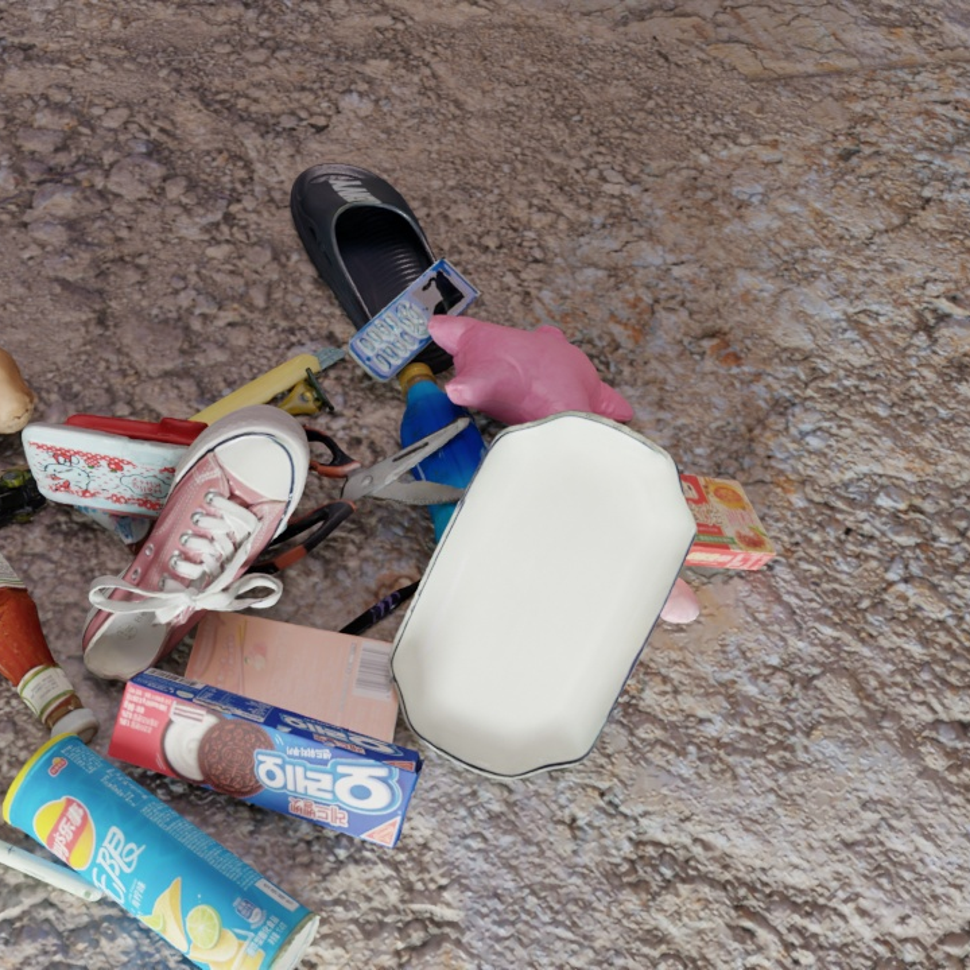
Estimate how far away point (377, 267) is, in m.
1.092
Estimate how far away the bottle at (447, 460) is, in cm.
99.8
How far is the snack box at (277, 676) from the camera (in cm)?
89.9
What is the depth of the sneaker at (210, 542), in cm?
85.3
